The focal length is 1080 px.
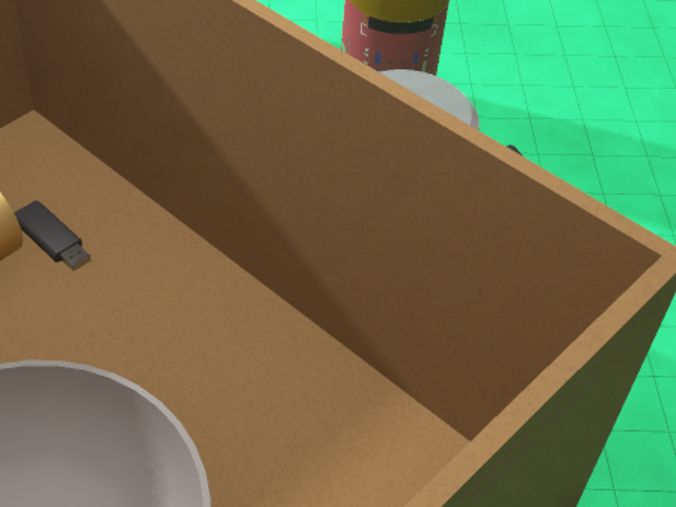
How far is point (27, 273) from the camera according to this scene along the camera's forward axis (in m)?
0.570

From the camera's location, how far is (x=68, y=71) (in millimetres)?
602

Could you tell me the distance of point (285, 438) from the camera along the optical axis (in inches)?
20.18

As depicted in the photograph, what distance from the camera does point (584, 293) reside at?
0.413 metres

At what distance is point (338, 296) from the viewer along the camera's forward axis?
1.744ft

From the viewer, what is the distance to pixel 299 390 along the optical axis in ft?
1.746

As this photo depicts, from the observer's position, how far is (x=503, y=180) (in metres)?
0.410

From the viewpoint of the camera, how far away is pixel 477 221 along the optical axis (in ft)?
1.418
